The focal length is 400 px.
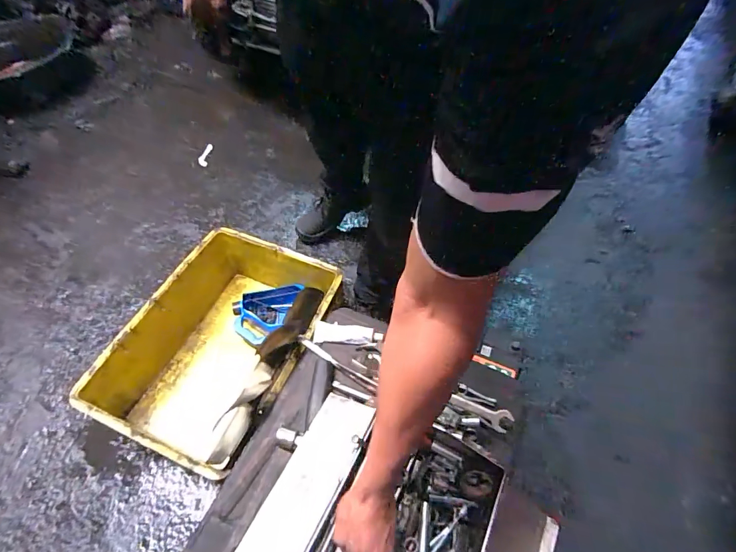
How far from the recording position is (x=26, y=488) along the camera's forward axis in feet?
3.08

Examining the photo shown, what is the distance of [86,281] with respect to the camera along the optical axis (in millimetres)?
1284

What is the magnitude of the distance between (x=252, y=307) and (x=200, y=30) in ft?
5.16

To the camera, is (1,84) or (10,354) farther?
(1,84)

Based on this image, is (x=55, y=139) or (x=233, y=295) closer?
(x=233, y=295)

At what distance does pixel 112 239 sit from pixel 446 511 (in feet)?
4.52

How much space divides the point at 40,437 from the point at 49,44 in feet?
6.88

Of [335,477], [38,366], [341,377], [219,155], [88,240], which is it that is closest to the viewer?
[335,477]

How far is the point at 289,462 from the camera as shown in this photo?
25.44 inches

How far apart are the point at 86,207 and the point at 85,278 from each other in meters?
0.36

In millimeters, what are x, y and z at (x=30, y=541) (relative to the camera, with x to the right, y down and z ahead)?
(-750, 591, 881)

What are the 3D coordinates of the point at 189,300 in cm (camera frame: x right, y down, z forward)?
(-49.1, 6.9, 109.2)

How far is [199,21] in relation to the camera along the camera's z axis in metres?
1.92

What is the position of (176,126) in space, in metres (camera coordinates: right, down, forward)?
(-0.878, -0.684, 1.811)

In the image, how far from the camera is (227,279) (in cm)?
119.6

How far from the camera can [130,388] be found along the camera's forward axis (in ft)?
3.32

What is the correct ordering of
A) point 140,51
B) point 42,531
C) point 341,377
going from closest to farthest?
point 341,377
point 42,531
point 140,51

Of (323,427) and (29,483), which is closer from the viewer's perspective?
(323,427)

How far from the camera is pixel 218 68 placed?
192.2 centimetres

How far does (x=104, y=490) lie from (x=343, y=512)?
786 millimetres

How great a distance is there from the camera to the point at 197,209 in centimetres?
145.4

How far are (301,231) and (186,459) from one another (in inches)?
31.21

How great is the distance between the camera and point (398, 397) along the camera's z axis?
39.5 cm
